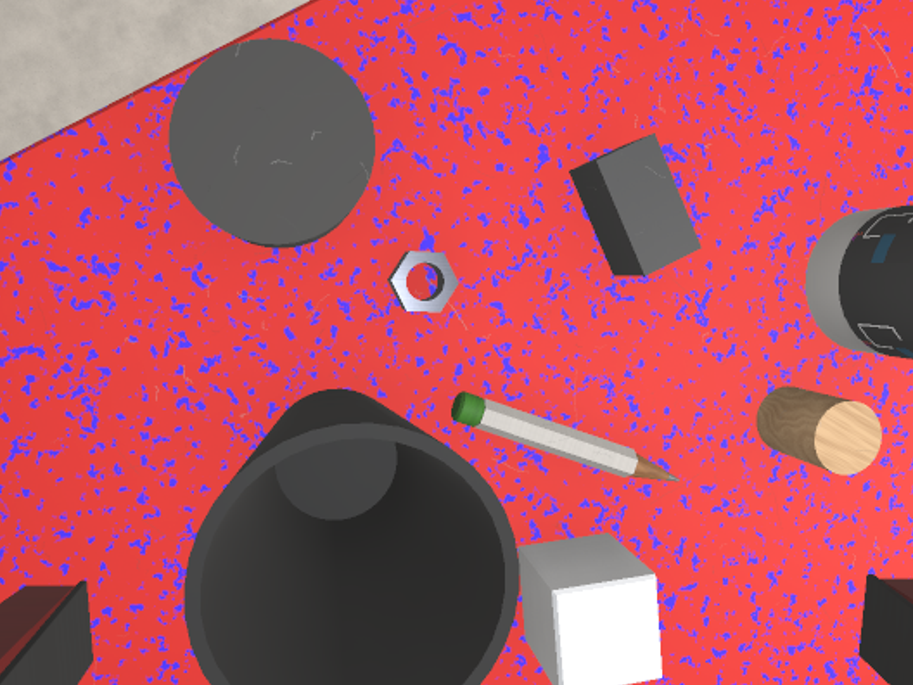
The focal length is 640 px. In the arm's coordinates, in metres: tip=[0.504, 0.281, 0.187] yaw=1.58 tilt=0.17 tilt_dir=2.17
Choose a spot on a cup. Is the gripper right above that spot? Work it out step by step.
Cup: pixel (350, 578)
Going straight down, the gripper lands at: (375, 412)
Offset right in the picture ≈ -0.010 m
Offset up in the picture ≈ -0.040 m
Picture right, in the arm's axes = (cos(yaw), sin(yaw)) = (cos(1.58), sin(1.58)) = (-0.009, 1.000)
Picture up, in the arm's axes = (-sin(yaw), cos(yaw)) = (-1.000, -0.009)
Move = offset right · picture right + offset up · picture up = -0.010 · (-0.009, 1.000) + (-0.040) · (-1.000, -0.009) = (0.040, -0.010) m
New position = tip + move = (0.504, 0.281) + (0.040, -0.010) = (0.544, 0.271) m
Length of the move = √(0.040² + (-0.010)²) = 0.041 m
Lined up (within 0.02 m)? 0.041 ≥ 0.02, so no
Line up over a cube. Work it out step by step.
Cube: pixel (590, 613)
Going straight down, the gripper lands at: (375, 412)
Offset right in the picture ≈ 0.062 m
Offset up in the picture ≈ -0.059 m
Picture right, in the arm's axes = (cos(yaw), sin(yaw)) = (cos(1.58), sin(1.58)) = (-0.009, 1.000)
Picture up, in the arm's axes = (-sin(yaw), cos(yaw)) = (-1.000, -0.009)
Move = offset right · picture right + offset up · picture up = 0.062 · (-0.009, 1.000) + (-0.059) · (-1.000, -0.009) = (0.058, 0.063) m
New position = tip + move = (0.504, 0.281) + (0.058, 0.063) = (0.562, 0.344) m
Length of the move = √(0.058² + 0.063²) = 0.086 m
Lined up before moving (within 0.02 m)? 0.086 ≥ 0.02, so no
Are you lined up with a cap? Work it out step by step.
Cap: pixel (272, 142)
Going straight down, the gripper lands at: (375, 412)
Offset right in the picture ≈ -0.030 m
Offset up in the picture ≈ 0.081 m
Picture right, in the arm's axes = (cos(yaw), sin(yaw)) = (cos(1.58), sin(1.58)) = (-0.009, 1.000)
Picture up, in the arm's axes = (-sin(yaw), cos(yaw)) = (-1.000, -0.009)
Move = offset right · picture right + offset up · picture up = -0.030 · (-0.009, 1.000) + 0.081 · (-1.000, -0.009) = (-0.081, -0.031) m
New position = tip + move = (0.504, 0.281) + (-0.081, -0.031) = (0.423, 0.250) m
Length of the move = √((-0.081)² + (-0.031)²) = 0.087 m
Lined up (within 0.02 m)? 0.087 ≥ 0.02, so no
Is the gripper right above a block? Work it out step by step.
Block: pixel (635, 208)
Going straight down, the gripper lands at: (375, 412)
Offset right in the picture ≈ 0.083 m
Offset up in the picture ≈ 0.065 m
Picture right, in the arm's axes = (cos(yaw), sin(yaw)) = (cos(1.58), sin(1.58)) = (-0.009, 1.000)
Picture up, in the arm's axes = (-sin(yaw), cos(yaw)) = (-1.000, -0.009)
Move = offset right · picture right + offset up · picture up = 0.083 · (-0.009, 1.000) + 0.065 · (-1.000, -0.009) = (-0.066, 0.082) m
New position = tip + move = (0.504, 0.281) + (-0.066, 0.082) = (0.438, 0.363) m
Length of the move = √((-0.066)² + 0.082²) = 0.105 m
Lined up (within 0.02 m)? 0.105 ≥ 0.02, so no
